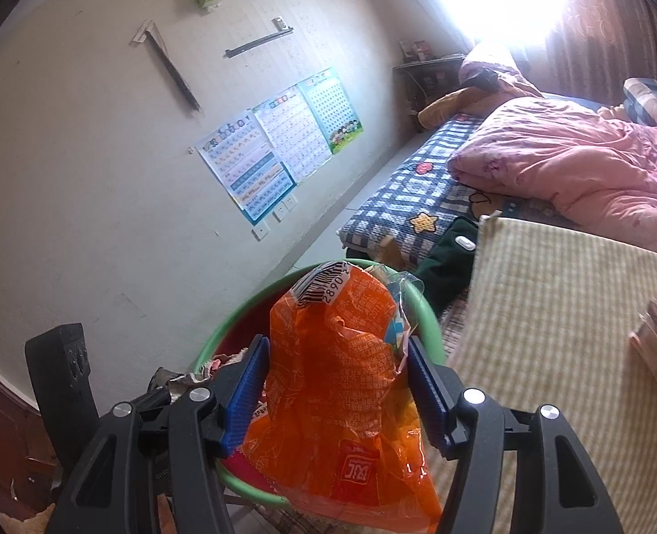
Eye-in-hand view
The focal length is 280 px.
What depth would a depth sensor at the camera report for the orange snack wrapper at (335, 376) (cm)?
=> 9.0 cm.
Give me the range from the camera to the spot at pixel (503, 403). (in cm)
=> 16.3 cm.
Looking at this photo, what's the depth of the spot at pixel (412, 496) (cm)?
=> 7.3 cm.
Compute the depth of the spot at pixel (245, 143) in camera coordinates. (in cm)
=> 135.6 cm.
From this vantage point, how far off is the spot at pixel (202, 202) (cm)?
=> 128.3 cm.
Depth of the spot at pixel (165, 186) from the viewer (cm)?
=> 112.6 cm.
